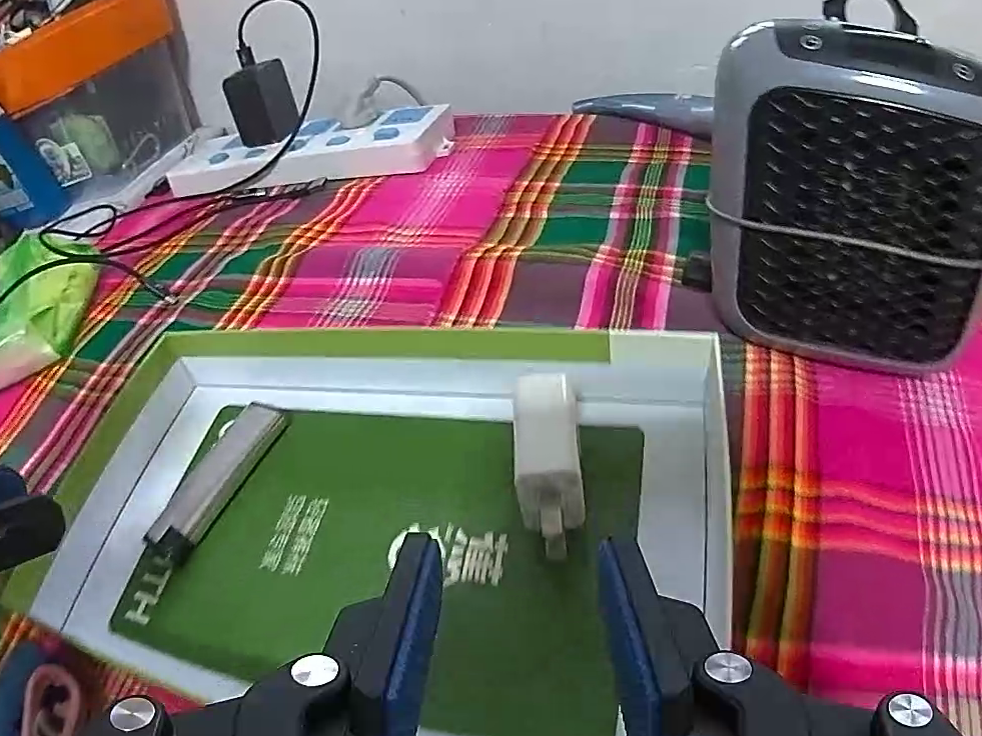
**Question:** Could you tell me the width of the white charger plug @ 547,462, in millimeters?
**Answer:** 19 mm

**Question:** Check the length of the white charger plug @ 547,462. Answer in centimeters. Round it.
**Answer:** 6 cm

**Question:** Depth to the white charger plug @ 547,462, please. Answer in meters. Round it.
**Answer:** 0.18 m

